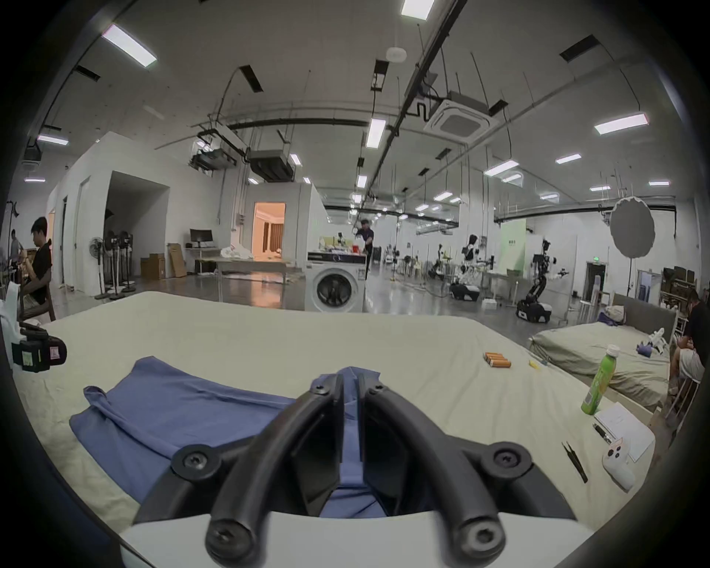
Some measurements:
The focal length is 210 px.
* **distance from camera to the spot at x=342, y=280 (feet):** 7.1
* **Euclidean the spot at x=291, y=257–the spot at x=522, y=254 (feet):** 21.6
* **distance from camera to the spot at x=500, y=297 (feet):** 16.1
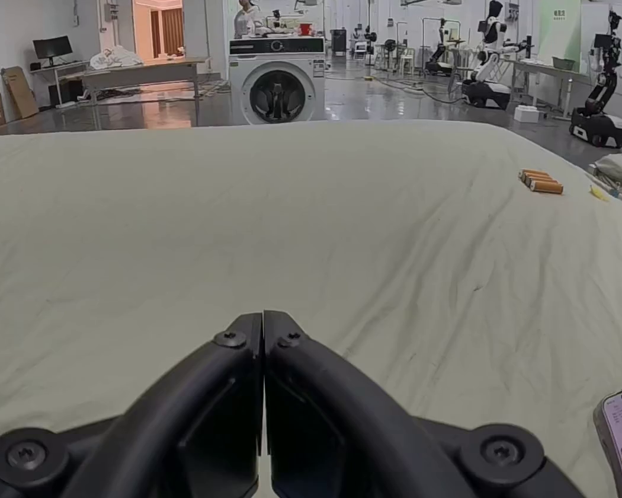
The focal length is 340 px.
* **distance from camera to the spot at x=138, y=220 (feet):** 1.6
* **Euclidean the spot at x=182, y=26–the spot at x=496, y=243 (feet):** 23.0
* **distance from camera to the spot at x=255, y=87 (feet):** 6.1
